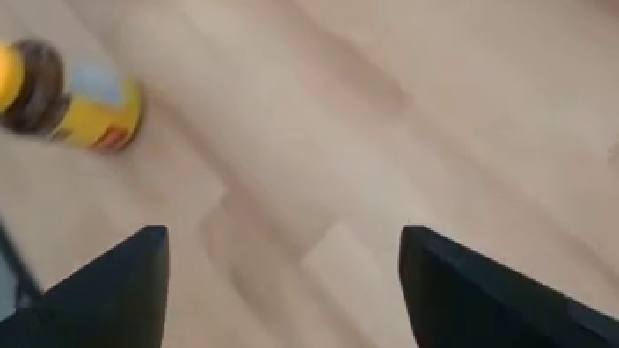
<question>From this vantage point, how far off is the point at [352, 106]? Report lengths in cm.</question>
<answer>The depth is 40.7cm.</answer>
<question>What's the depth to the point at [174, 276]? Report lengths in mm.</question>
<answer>Roughly 446mm.</answer>
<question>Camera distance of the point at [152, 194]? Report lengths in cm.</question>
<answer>Estimated at 46.2cm.</answer>
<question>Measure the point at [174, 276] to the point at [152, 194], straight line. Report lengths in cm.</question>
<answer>Best guess: 7.1cm.</answer>
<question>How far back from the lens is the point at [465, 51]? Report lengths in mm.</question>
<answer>Looks like 384mm.</answer>
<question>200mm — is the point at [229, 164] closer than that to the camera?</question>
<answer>No.</answer>
